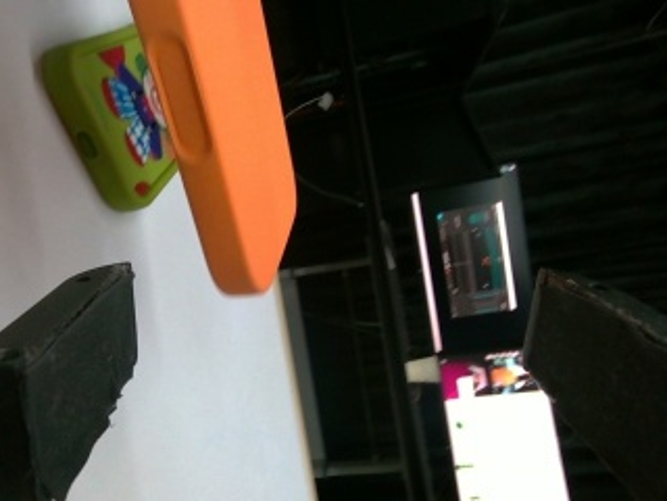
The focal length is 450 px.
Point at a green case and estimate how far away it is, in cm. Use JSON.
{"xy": [99, 86], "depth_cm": 19.7}
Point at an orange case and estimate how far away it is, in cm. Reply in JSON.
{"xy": [203, 36], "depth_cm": 9.2}
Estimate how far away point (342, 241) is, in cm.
169.6
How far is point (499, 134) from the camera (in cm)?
158.6
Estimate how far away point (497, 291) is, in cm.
136.9
